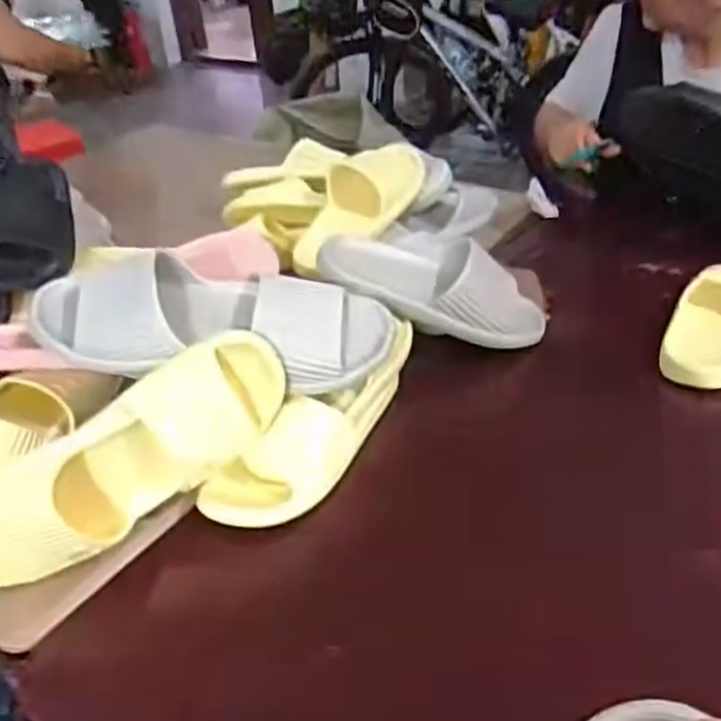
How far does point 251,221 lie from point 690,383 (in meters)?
0.610

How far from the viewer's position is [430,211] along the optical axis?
3.507 ft

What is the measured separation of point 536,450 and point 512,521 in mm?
84

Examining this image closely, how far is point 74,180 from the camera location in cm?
250.8

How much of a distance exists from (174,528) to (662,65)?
3.325 ft

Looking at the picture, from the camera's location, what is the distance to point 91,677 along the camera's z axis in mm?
597

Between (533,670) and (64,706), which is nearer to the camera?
(64,706)

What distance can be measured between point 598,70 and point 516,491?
2.605 feet

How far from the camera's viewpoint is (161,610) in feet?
2.101

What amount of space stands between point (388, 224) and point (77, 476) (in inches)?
21.61

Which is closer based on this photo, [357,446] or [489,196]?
[357,446]

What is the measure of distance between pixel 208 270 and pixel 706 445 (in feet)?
1.860

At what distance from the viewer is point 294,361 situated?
2.056ft

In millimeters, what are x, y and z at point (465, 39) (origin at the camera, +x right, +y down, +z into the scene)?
(404, -1235, 2701)

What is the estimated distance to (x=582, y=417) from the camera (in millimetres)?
792

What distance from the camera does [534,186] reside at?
108.2 cm

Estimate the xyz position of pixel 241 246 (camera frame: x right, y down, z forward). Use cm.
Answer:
(-14.2, -13.6, 83.7)

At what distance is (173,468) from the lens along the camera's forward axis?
0.591 metres

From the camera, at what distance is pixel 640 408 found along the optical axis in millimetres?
771

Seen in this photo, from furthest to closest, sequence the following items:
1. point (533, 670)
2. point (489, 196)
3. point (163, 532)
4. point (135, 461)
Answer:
1. point (489, 196)
2. point (533, 670)
3. point (163, 532)
4. point (135, 461)

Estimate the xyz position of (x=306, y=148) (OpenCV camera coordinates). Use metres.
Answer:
(-0.084, -0.329, 1.087)

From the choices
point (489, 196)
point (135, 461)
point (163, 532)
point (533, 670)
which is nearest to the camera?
point (135, 461)

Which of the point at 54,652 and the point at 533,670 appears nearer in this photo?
the point at 54,652
